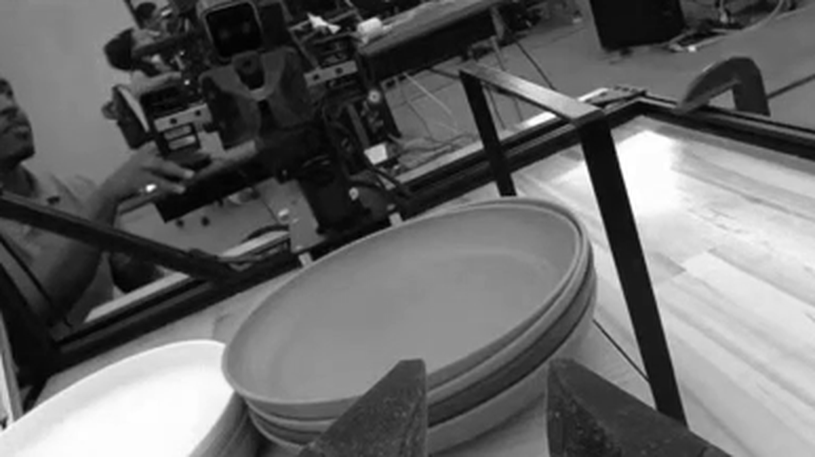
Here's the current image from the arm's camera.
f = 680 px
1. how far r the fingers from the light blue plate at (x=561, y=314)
194 millimeters
